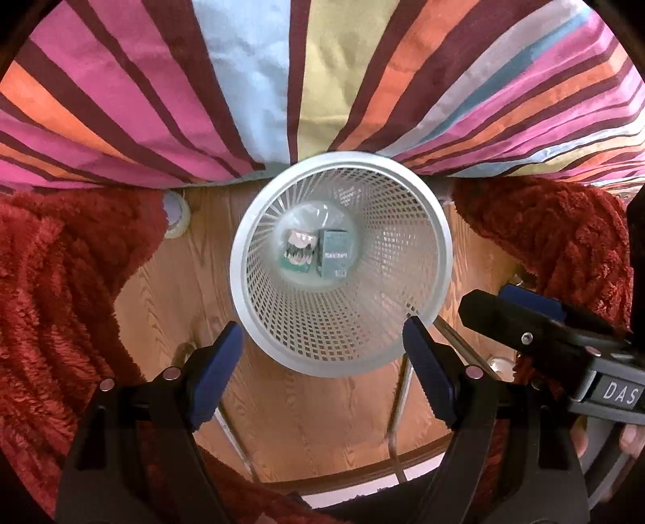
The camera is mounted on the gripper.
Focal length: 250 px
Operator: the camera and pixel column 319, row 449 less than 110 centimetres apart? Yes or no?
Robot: yes
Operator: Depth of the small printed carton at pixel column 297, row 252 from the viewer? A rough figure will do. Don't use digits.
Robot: forty-five centimetres
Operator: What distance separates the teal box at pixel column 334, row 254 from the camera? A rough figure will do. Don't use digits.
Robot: forty-five centimetres
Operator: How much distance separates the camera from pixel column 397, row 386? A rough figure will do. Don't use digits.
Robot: sixty centimetres
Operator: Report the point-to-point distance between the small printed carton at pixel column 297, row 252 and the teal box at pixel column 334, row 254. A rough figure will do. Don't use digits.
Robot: seven centimetres
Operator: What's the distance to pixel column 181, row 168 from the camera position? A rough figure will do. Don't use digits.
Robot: seventeen centimetres
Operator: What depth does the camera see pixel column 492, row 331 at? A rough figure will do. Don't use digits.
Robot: nine centimetres
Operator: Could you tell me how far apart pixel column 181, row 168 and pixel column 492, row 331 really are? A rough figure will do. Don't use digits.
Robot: twenty-four centimetres
